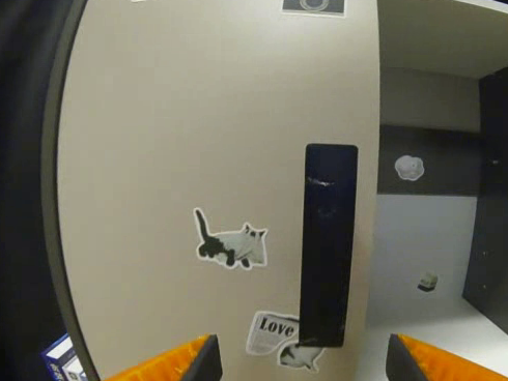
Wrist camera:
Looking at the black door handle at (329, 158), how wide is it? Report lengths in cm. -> Probably around 2.8 centimetres.
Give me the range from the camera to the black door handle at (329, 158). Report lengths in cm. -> Maybe 17.7 centimetres.
